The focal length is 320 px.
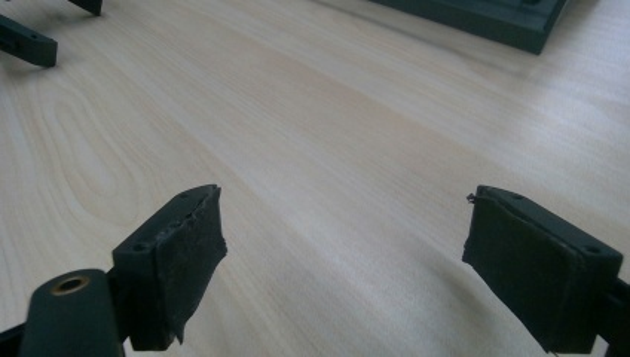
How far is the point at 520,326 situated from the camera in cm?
10.1

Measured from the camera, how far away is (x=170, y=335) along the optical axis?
0.217 feet

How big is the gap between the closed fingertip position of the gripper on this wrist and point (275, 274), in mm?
38

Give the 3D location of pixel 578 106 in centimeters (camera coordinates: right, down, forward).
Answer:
(12.8, -3.5, 15.6)

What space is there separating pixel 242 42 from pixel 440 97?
0.467ft

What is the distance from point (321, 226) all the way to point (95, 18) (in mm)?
298

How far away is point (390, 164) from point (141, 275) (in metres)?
0.111

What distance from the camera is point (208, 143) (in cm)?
16.8

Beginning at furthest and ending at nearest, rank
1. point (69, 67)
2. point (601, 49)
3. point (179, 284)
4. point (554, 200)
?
point (69, 67)
point (601, 49)
point (554, 200)
point (179, 284)

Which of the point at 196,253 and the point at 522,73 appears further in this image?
the point at 522,73

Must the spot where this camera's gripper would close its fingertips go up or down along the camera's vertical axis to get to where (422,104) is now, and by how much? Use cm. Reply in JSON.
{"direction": "up", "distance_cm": 4.5}

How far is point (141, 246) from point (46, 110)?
0.205 meters

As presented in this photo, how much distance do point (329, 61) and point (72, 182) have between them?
15.7 cm

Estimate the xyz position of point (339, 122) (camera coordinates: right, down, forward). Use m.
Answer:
(0.013, -0.029, 0.166)

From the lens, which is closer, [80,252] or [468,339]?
[468,339]

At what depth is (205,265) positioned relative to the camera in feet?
0.274

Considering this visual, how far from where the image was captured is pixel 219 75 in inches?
8.16

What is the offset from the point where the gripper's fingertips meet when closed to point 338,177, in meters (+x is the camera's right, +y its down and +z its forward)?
(0.002, -0.007, 0.033)

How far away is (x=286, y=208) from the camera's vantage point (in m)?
0.138

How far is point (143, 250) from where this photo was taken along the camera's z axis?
0.200 feet

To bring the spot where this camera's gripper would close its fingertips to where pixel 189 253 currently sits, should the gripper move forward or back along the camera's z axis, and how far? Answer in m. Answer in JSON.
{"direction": "back", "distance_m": 0.037}

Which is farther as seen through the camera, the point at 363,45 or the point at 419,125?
the point at 363,45

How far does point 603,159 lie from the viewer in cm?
13.5

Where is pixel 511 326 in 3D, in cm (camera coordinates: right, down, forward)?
(6.2, 4.7, 10.1)

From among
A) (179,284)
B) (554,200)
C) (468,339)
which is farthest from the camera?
(554,200)

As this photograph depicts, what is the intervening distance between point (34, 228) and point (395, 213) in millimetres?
162

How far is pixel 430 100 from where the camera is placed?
0.556 ft
